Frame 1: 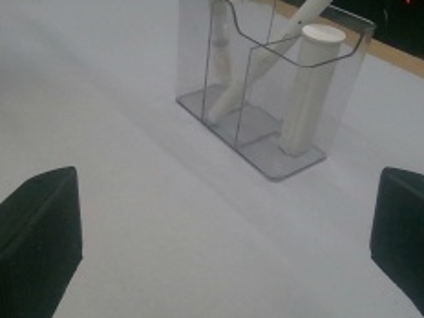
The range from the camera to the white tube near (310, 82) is 23.4 cm.
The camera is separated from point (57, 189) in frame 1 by 8.0 cm.
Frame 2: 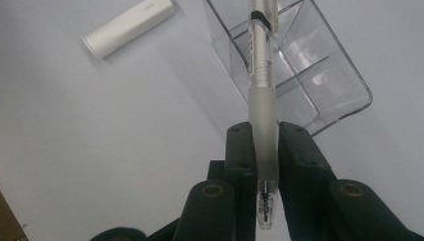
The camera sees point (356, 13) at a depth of 28.3 cm.
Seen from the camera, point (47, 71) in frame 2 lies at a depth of 29.0 cm.
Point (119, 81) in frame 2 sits 28.6 cm from the camera.
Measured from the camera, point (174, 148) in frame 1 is 29.1 cm away.
